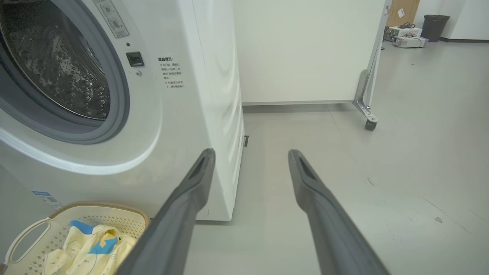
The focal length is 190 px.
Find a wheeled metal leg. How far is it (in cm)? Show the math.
Pixel: (359, 103)
Edge pixels: (359, 80), (369, 130)
Size in pixels = sqrt((369 - 359)^2 + (130 - 80)^2) = 51 px
Real size: about 24.3 cm
Distance = focal length * real size / size in pixels = 190 * 24.3 / 51 = 90.5 cm
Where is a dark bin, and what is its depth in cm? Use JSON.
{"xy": [435, 21], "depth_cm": 207.9}
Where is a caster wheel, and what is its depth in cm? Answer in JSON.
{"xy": [371, 124], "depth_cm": 83.0}
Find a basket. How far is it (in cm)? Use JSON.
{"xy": [96, 213], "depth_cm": 46.1}
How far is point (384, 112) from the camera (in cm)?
95.8
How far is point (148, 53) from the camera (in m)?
0.25
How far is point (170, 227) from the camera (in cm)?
5.9
